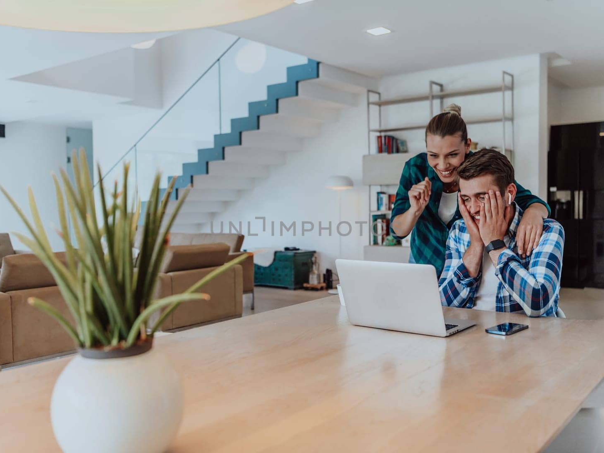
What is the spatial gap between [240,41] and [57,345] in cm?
472

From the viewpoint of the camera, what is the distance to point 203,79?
7866 millimetres

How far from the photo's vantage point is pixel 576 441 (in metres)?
1.11

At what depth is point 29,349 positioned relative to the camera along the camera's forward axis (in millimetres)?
3926

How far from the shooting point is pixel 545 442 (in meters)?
0.89

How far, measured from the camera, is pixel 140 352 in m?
0.84

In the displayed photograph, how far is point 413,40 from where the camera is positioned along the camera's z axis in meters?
5.86

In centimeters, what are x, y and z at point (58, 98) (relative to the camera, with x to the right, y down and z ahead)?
(-344, -182, 832)

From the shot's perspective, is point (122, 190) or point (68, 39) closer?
point (122, 190)

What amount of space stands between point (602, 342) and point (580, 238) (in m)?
6.59

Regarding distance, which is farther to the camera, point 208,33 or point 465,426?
point 208,33

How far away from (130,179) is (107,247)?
858 cm

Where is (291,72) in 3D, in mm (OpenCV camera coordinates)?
(-130, -1859, 7075)

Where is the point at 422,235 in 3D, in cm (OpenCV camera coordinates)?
(59, 5, 288)

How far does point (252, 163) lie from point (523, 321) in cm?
722

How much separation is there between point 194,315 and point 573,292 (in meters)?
4.68

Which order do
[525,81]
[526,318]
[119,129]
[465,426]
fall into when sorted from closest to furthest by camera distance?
[465,426]
[526,318]
[525,81]
[119,129]

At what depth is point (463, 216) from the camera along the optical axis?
6.80ft

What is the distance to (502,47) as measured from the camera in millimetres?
6260

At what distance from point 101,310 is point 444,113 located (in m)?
1.99

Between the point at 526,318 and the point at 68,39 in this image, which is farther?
the point at 68,39

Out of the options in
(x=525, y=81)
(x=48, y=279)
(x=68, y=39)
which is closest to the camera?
(x=48, y=279)

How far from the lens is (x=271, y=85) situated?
7.32 meters
